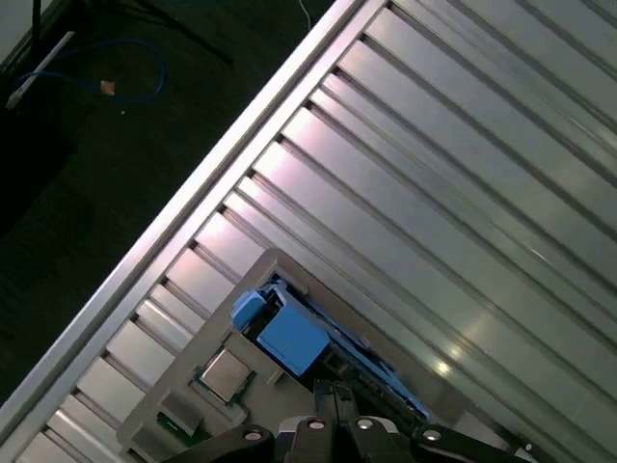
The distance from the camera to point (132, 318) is 32.6cm.
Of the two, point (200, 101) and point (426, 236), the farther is point (200, 101).
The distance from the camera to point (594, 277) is 33.4cm.
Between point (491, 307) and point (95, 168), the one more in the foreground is point (491, 307).
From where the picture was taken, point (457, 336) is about 32.9cm away.
